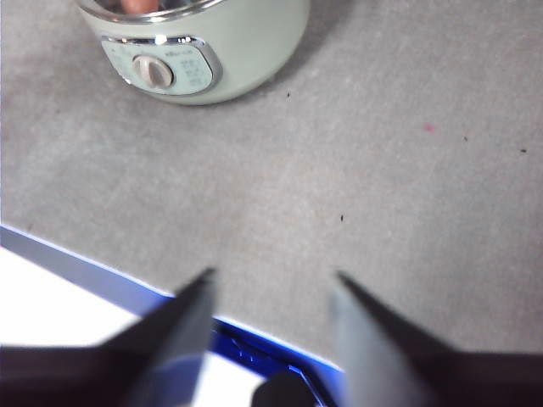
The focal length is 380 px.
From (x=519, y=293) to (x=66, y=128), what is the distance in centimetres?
51.5

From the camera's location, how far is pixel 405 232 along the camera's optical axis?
0.36 metres

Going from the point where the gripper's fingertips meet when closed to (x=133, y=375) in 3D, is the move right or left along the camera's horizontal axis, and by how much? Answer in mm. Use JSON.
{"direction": "left", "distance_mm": 25}

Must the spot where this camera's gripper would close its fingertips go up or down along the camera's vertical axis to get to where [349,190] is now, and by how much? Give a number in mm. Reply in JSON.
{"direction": "up", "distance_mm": 38}

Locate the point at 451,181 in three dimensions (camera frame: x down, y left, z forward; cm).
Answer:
(-2.0, -16.6, 36.8)

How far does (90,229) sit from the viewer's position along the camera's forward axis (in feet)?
1.36

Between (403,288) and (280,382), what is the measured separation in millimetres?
134

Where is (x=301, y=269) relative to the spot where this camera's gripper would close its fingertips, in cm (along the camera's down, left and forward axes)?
(3.7, -2.2, 22.7)

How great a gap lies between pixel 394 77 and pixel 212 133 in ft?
0.70

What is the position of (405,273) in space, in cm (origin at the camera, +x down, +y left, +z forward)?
(6.4, -11.4, 34.3)

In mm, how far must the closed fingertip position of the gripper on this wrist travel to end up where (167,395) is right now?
58

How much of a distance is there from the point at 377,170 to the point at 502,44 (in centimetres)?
20.3

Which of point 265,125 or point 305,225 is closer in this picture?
point 305,225

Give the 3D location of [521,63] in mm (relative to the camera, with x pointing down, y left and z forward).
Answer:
(-147, -257, 405)

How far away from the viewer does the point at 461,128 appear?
1.272 ft

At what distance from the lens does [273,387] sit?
328 millimetres

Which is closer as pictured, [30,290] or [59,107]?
[30,290]

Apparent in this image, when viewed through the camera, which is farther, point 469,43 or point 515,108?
point 469,43

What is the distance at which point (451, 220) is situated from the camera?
0.35m

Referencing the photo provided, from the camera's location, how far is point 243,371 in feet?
1.12

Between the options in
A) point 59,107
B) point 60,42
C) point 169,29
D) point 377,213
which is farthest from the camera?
point 60,42

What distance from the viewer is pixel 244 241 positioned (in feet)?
1.25

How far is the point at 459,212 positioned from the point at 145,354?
1.125 feet

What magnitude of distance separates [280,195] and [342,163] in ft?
0.24

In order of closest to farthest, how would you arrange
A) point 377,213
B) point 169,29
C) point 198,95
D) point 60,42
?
1. point 169,29
2. point 377,213
3. point 198,95
4. point 60,42

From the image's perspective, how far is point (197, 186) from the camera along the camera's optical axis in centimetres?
41.4

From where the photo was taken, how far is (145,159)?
0.44m
